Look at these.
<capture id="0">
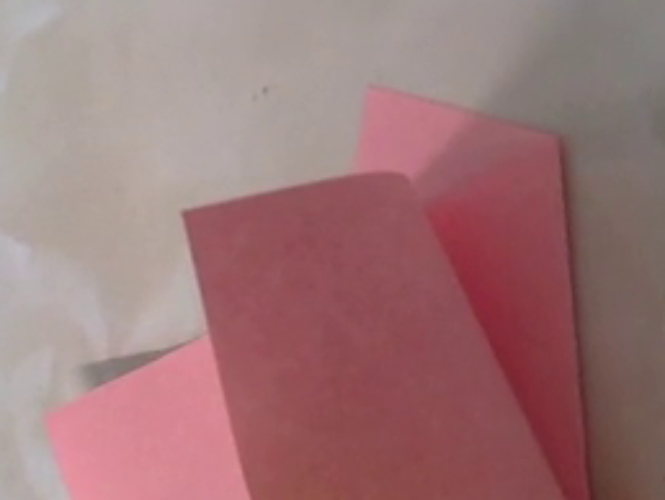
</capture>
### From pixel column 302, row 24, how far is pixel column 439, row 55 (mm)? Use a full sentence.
The segment joining pixel column 302, row 24 and pixel column 439, row 55 has a length of 16 mm.

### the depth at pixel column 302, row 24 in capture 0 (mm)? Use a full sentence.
Looking through the camera, pixel column 302, row 24 in capture 0 is about 96 mm away.

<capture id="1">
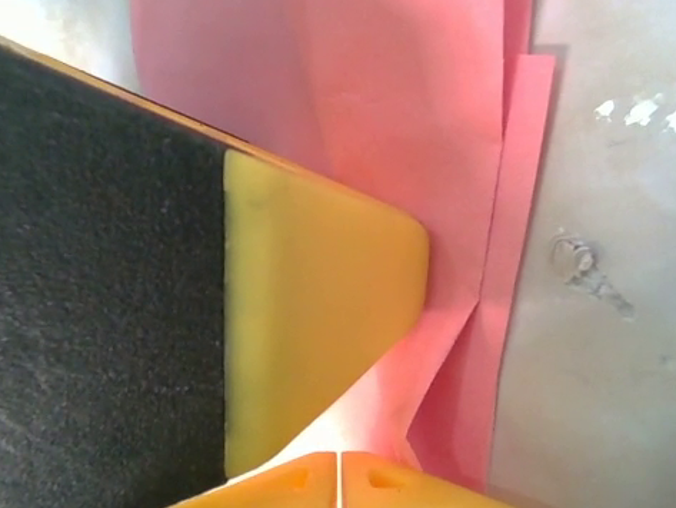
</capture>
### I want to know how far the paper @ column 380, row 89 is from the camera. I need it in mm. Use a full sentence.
The depth of the paper @ column 380, row 89 is 87 mm.

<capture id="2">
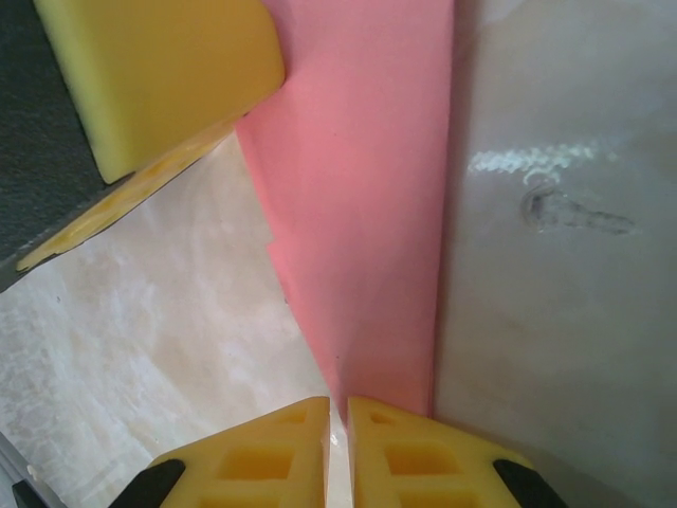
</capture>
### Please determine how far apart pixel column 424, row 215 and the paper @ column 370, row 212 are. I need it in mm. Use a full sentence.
The distance of pixel column 424, row 215 from the paper @ column 370, row 212 is about 11 mm.

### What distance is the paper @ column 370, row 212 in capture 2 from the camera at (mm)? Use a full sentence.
The photo places the paper @ column 370, row 212 in capture 2 at a depth of 76 mm.

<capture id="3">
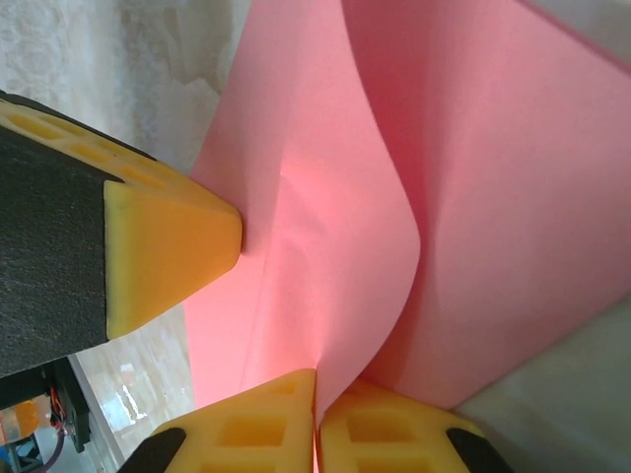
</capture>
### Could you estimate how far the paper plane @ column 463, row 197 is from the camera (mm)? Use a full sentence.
From the lens, the paper plane @ column 463, row 197 is about 60 mm away.

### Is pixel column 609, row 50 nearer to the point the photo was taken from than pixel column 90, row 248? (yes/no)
Yes

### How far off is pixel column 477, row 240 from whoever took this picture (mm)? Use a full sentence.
Relative to the camera, pixel column 477, row 240 sits at a depth of 60 mm.

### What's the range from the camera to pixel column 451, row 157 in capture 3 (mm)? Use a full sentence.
From where the picture was taken, pixel column 451, row 157 in capture 3 is about 61 mm away.

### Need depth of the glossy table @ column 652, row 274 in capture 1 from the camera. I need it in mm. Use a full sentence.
Along the camera's viewing axis, the glossy table @ column 652, row 274 in capture 1 is 65 mm out.

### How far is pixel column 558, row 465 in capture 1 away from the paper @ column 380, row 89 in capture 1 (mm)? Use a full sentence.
Taking depth into account, pixel column 558, row 465 in capture 1 and the paper @ column 380, row 89 in capture 1 are 61 mm apart.

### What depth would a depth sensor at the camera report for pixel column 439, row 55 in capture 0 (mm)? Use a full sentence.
The range from the camera to pixel column 439, row 55 in capture 0 is 86 mm.

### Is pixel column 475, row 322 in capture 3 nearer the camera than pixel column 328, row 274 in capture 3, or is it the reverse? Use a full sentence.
Depth-wise, of pixel column 475, row 322 in capture 3 and pixel column 328, row 274 in capture 3, the nearer is pixel column 475, row 322 in capture 3.

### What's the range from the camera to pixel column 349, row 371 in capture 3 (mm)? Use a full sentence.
The depth of pixel column 349, row 371 in capture 3 is 83 mm.

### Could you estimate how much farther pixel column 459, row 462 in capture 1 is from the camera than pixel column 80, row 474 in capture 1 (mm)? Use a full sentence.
The range offset of pixel column 459, row 462 in capture 1 beyond pixel column 80, row 474 in capture 1 is 39 mm.

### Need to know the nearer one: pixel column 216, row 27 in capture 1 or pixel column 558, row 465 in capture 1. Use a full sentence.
Of pixel column 216, row 27 in capture 1 and pixel column 558, row 465 in capture 1, the shallower in depth is pixel column 558, row 465 in capture 1.

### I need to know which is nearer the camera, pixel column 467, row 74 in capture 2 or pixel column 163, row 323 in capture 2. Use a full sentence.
Out of pixel column 467, row 74 in capture 2 and pixel column 163, row 323 in capture 2, closest to the camera is pixel column 467, row 74 in capture 2.

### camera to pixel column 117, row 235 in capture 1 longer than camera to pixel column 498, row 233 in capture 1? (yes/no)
No

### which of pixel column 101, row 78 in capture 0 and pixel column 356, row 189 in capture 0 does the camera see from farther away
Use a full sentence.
Comparing pixel column 356, row 189 in capture 0 and pixel column 101, row 78 in capture 0, the more distant object is pixel column 101, row 78 in capture 0.

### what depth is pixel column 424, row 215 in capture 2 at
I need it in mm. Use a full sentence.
Seen from the camera, pixel column 424, row 215 in capture 2 lies at a depth of 70 mm.

